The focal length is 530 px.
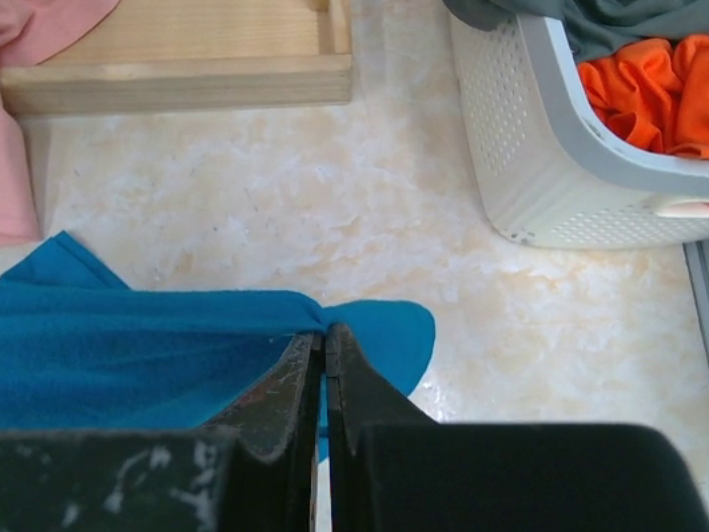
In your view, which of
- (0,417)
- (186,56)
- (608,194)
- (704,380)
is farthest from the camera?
(186,56)

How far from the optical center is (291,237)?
1.446ft

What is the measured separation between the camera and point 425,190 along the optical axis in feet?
1.501

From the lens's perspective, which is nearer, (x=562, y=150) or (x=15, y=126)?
(x=562, y=150)

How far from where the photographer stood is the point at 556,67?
0.269m

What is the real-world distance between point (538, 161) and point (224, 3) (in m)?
0.339

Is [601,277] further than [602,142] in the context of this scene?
Yes

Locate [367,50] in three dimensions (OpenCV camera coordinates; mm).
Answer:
(12, -203, 488)

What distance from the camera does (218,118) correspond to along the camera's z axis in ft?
1.517

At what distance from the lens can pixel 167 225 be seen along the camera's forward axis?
0.437 m

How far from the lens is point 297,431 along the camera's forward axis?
0.076 meters

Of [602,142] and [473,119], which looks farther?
[473,119]

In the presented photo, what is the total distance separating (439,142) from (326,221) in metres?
0.126

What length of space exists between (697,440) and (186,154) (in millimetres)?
483

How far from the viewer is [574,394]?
423mm

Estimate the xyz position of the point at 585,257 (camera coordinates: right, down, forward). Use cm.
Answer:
(19.8, -0.8, 45.1)

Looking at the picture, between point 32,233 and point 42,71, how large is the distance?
0.130 m

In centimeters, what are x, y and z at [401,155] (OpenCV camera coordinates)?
(4.1, -9.8, 46.4)

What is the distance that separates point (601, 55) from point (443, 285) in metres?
0.202

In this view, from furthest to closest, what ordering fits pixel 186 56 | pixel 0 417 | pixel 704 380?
pixel 186 56, pixel 704 380, pixel 0 417

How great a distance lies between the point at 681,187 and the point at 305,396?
260 mm

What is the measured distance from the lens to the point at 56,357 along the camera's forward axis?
0.381 m

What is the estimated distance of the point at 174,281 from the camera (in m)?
0.426
